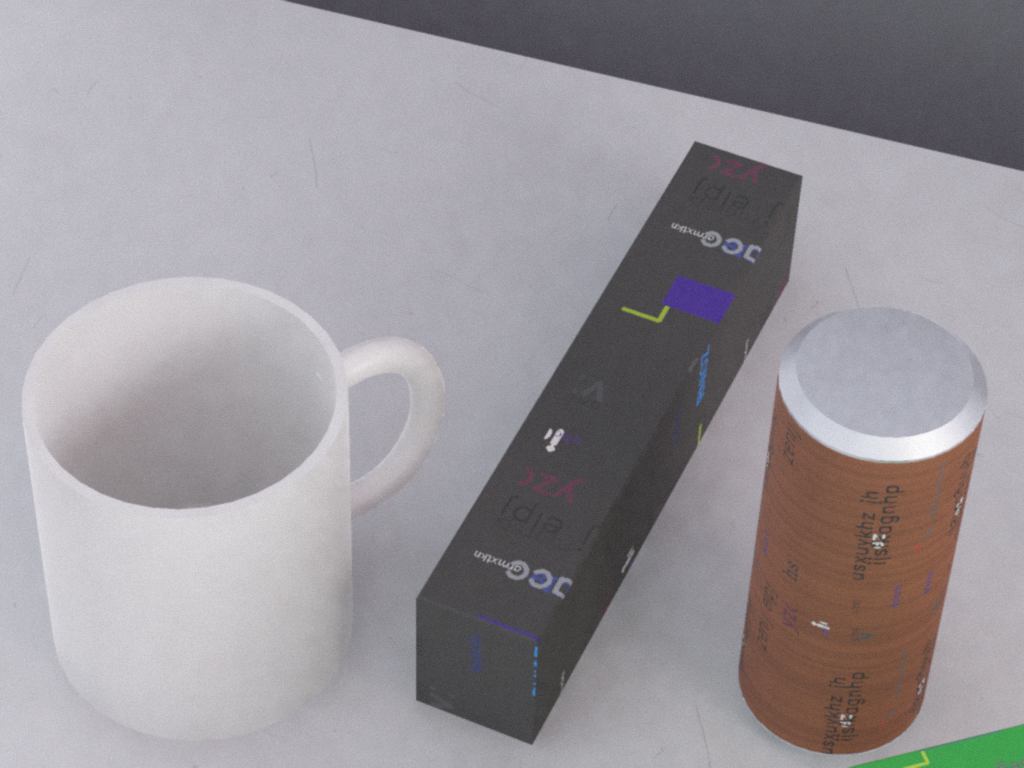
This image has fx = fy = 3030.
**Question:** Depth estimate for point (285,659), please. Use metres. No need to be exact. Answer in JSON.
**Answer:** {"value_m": 0.83}

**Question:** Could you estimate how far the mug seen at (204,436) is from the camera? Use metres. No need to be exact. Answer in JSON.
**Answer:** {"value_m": 0.88}

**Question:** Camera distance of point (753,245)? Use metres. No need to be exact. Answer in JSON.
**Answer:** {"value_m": 0.92}

